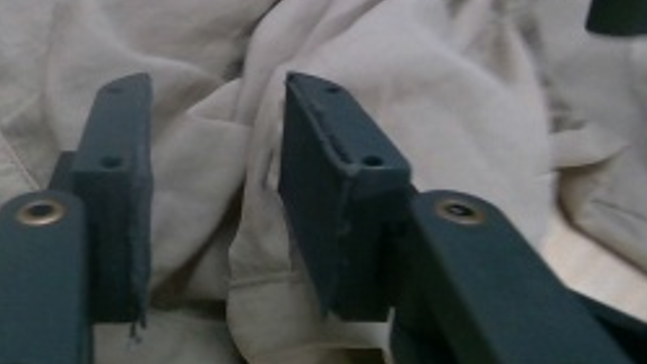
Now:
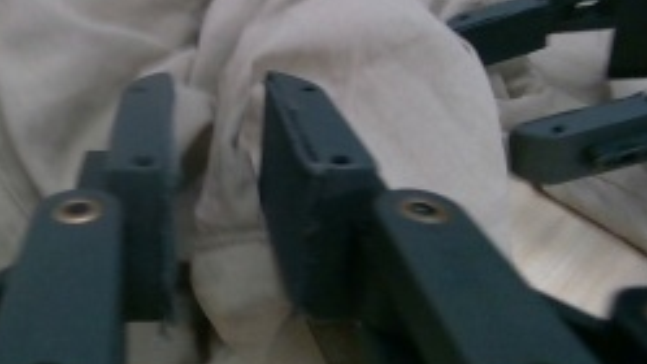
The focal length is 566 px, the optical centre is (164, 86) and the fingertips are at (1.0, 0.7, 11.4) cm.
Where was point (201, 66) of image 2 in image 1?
[246, 98]
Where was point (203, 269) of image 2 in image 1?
[238, 308]
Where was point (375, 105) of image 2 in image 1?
[405, 141]
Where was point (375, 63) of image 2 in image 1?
[405, 100]
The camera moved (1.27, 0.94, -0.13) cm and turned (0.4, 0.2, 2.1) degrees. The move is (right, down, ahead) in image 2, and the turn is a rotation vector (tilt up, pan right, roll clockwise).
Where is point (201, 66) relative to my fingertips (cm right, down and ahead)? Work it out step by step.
In image 1: (246, 98)
Lens distortion: small
With the camera's turn undone = (246, 98) rotated by (-0.4, -0.2, -2.1) degrees = (244, 99)
Parallax in x = 244 - 201 = 43 px
Pixels from centre = 244 - 164 = 80 px
Depth = (focal length × move right - pixels from centre × move ahead) / parallax = (566 × 1.27 - 80 × (-0.13)) / 43 = (718.82 - (-10.4)) / 43 = 729.22 / 43 = 17.0 cm
Right of the camera = (x - centre x) × depth / focal length = (201 - 164) × 17.0 / 566 = 1.1 cm
Down from the camera = (y - centre y) × depth / focal length = (66 - 86) × 17.0 / 566 = -0.6 cm
From the fingertips = (right, down, depth) - fingertips = (1.1, -0.6, 17.0) - (1.0, 0.7, 11.4) = (0.1, -1.3, 5.6) cm
Would the fingertips close on that exact spot? no
